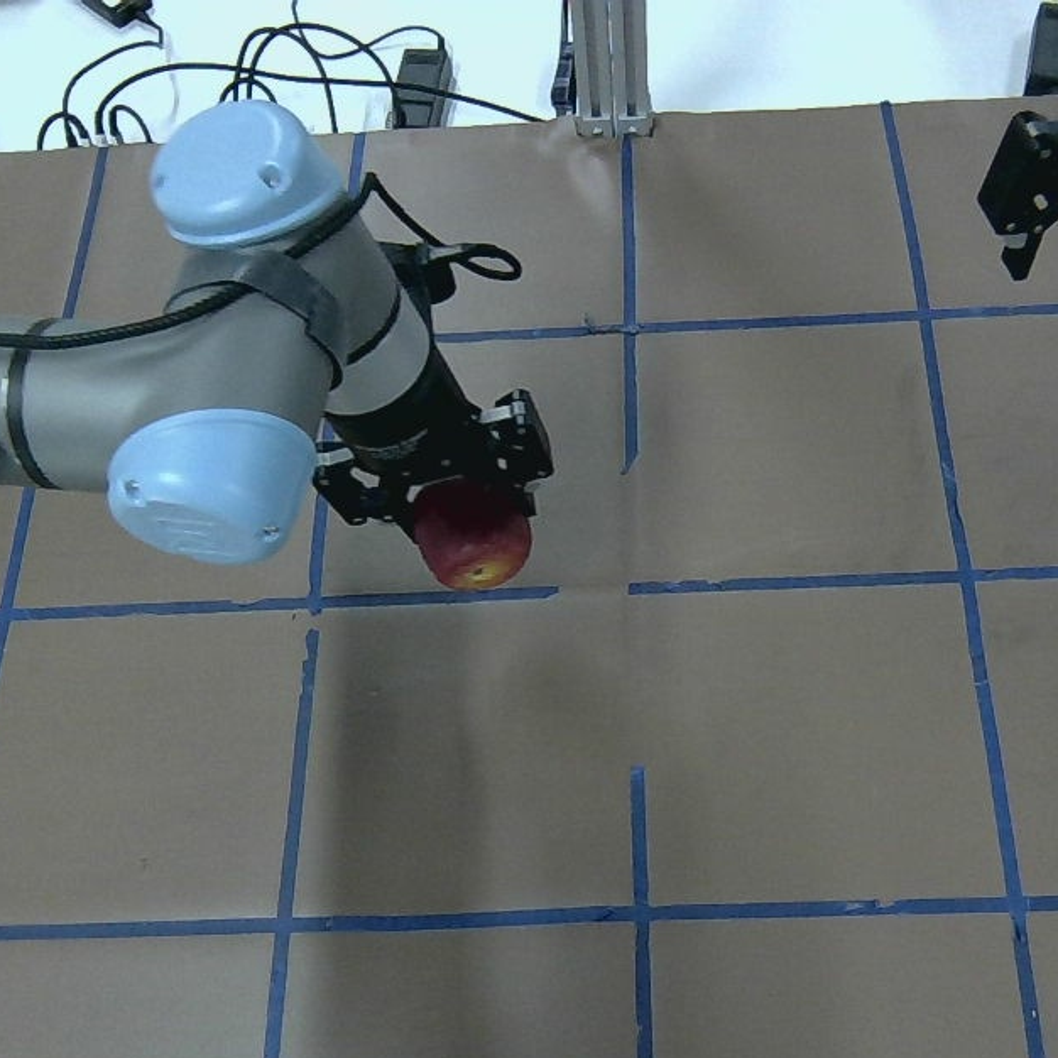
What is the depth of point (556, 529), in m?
0.907
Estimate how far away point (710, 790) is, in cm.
81.9
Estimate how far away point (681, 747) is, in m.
0.831
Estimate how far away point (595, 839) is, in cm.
80.6
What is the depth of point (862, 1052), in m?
0.743
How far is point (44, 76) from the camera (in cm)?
125.7
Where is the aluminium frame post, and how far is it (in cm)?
(610, 38), 97.2 cm
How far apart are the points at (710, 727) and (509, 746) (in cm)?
14.4
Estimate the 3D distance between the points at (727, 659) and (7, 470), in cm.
50.5
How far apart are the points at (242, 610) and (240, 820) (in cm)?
16.5
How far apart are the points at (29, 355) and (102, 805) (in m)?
0.438
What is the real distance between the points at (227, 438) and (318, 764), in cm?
41.1
